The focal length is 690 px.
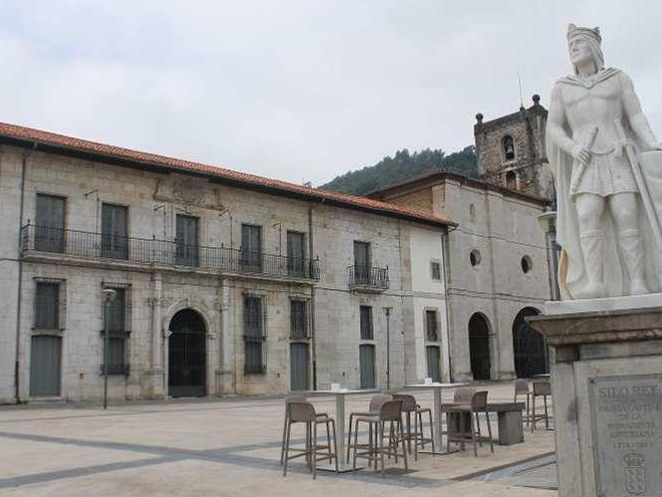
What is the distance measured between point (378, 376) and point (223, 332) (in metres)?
8.38

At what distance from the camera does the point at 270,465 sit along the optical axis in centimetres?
785

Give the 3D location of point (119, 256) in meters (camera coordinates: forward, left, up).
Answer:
(24.26, 7.45, -0.28)

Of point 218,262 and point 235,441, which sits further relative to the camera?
point 218,262

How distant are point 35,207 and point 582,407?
21.6m

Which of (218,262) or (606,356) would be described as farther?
(218,262)

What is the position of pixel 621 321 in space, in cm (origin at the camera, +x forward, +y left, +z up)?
(442, -186, -47)

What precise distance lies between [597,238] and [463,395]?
5317 millimetres

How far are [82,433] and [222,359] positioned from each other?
14.3 m

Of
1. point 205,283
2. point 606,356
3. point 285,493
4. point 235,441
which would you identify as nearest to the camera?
point 606,356

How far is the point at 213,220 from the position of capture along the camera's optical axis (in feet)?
88.6

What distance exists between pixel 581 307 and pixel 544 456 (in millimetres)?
4268

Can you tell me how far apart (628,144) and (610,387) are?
167cm

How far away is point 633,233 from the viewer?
4.69 m

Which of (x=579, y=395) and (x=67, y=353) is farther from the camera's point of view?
(x=67, y=353)

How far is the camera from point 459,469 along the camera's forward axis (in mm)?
7401

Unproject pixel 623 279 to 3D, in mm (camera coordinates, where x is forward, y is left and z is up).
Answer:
(4734, -2001, -213)

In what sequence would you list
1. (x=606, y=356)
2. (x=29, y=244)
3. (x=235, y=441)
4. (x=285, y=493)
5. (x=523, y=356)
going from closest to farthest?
(x=606, y=356) → (x=285, y=493) → (x=235, y=441) → (x=29, y=244) → (x=523, y=356)

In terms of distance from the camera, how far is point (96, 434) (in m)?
11.6

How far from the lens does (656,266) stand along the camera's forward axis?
15.3 ft

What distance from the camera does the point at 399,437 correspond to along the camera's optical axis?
8944 mm

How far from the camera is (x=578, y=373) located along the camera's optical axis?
4512 millimetres

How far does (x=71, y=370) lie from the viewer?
22.3m
